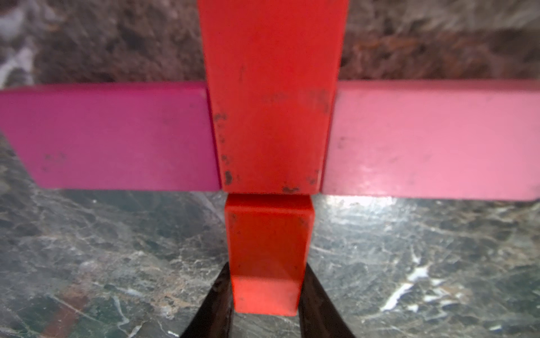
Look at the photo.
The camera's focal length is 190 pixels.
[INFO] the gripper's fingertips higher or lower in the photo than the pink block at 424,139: Lower
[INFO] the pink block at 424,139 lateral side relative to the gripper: Right
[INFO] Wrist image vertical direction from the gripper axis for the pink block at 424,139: Up
